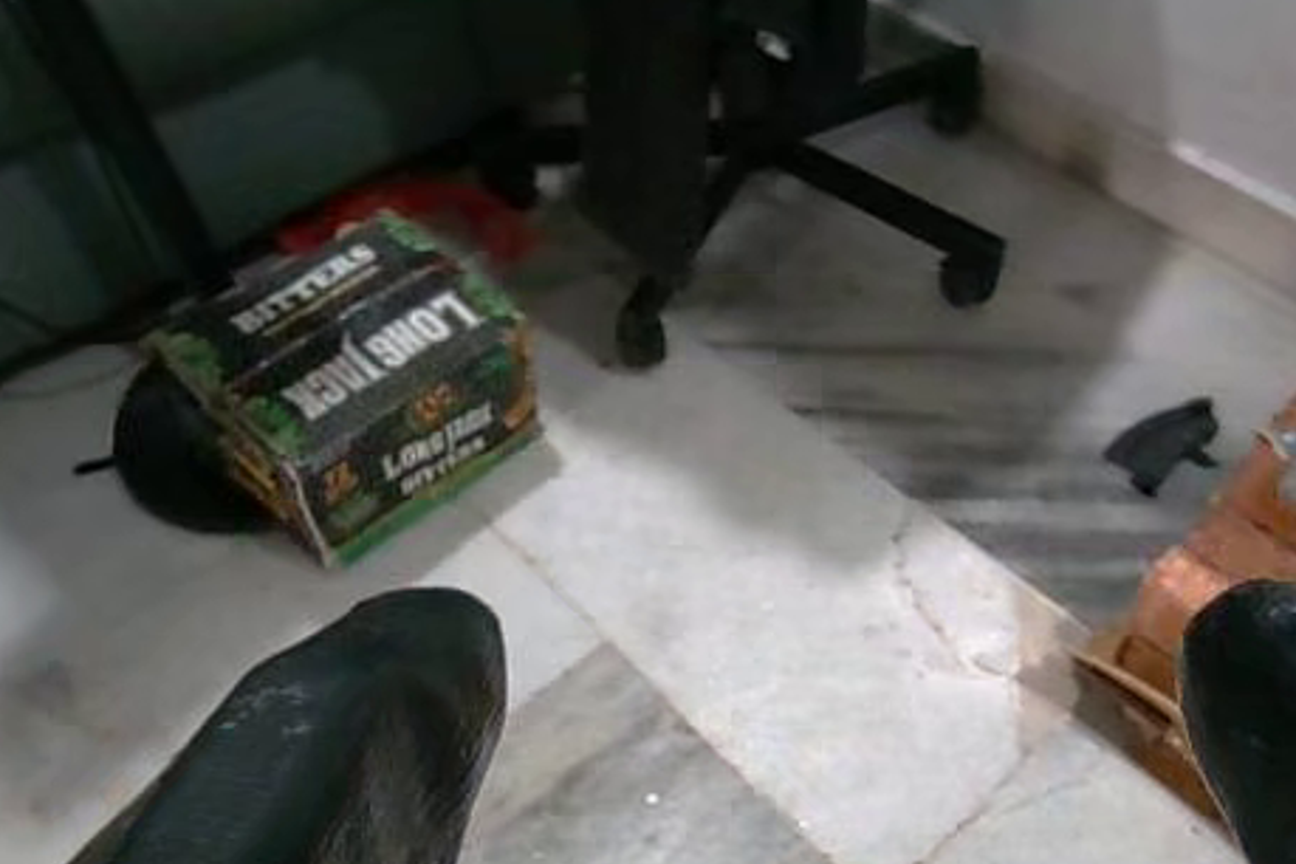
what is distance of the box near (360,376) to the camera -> 88.8 centimetres
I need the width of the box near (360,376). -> 25.0 centimetres
